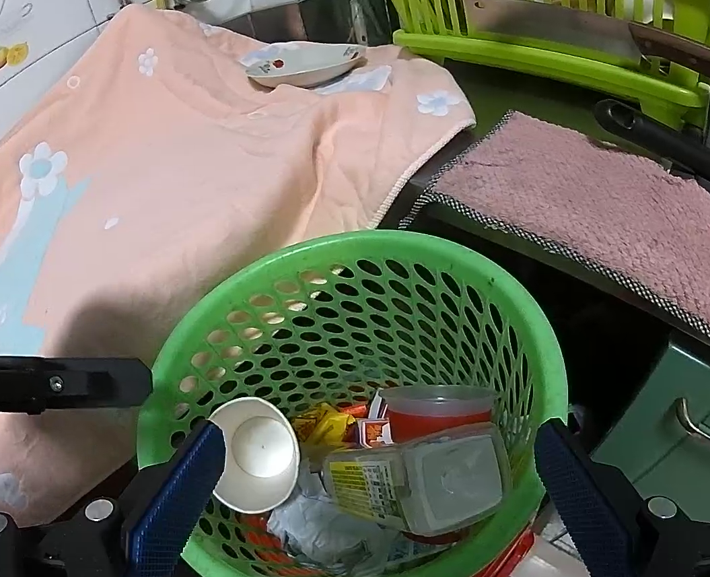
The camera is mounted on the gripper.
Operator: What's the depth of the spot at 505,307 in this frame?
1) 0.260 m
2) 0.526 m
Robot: 1
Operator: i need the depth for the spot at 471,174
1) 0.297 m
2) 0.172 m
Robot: 1
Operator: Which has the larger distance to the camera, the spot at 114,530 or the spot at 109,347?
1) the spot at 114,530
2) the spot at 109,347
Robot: 2
